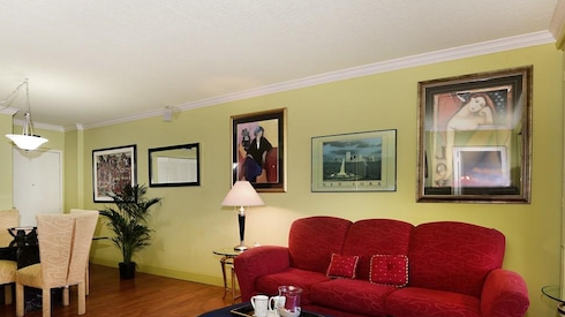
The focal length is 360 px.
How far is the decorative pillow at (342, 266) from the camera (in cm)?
324.2
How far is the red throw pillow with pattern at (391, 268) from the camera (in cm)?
303.9
